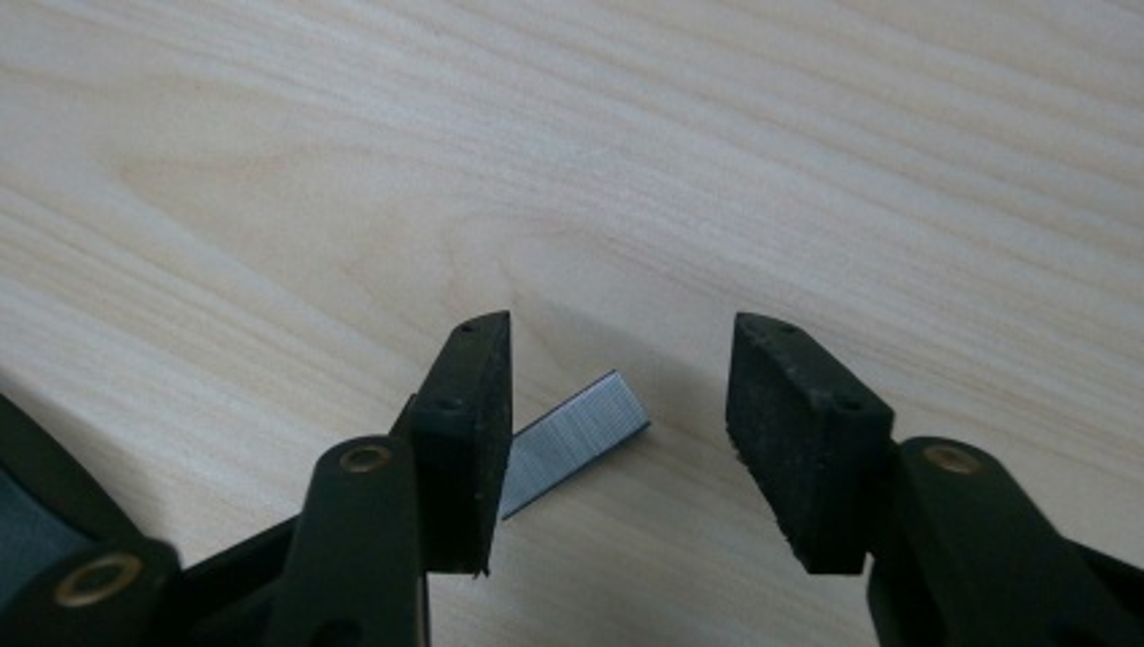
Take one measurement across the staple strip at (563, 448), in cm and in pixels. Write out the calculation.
True size ~ 1.2 cm
Opposite edges: (543, 417), (577, 469)
Apparent size = sqrt((577 - 543)**2 + (469 - 417)**2) = 62 px
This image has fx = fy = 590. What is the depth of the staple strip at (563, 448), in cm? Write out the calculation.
Distance = focal length * true size / apparent size = 590 * 1.2 / 62 = 11.4 cm
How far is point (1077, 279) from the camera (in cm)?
12.8
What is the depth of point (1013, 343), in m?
0.126
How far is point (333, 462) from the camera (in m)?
0.067
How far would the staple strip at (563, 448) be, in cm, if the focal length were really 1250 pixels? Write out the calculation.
Distance = focal length * true size / apparent size = 1250 * 1.2 / 62 = 24.2 cm
